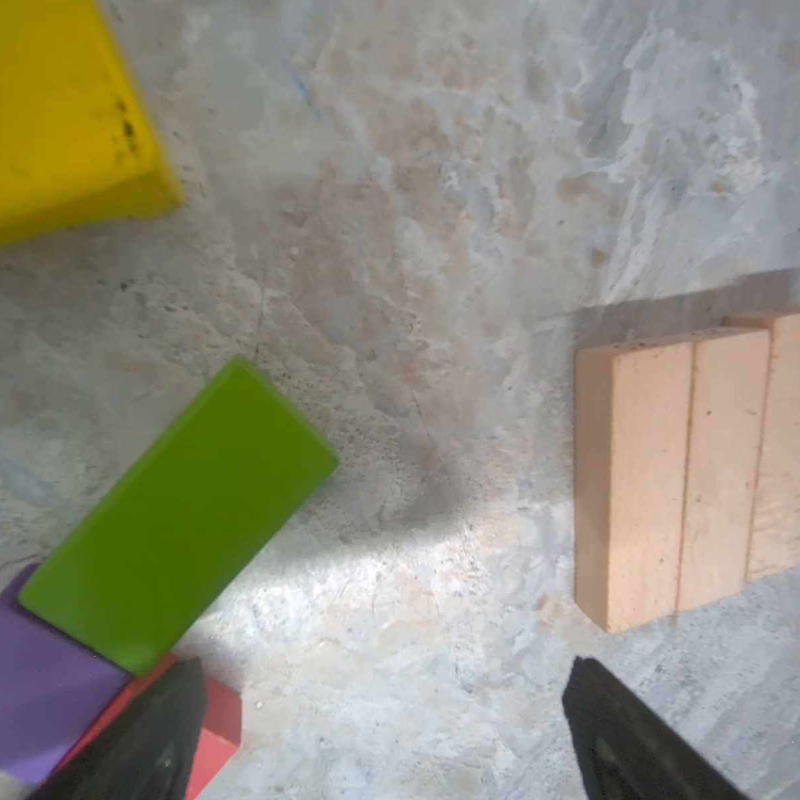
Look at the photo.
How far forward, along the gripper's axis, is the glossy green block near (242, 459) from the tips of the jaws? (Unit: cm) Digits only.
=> 1.6
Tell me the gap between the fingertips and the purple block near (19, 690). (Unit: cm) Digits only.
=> 7.2
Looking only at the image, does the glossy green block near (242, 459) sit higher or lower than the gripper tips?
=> Higher.
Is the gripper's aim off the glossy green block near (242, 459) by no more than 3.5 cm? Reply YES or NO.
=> NO.
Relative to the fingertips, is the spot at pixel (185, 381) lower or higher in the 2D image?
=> Higher.
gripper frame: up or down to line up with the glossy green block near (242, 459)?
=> up
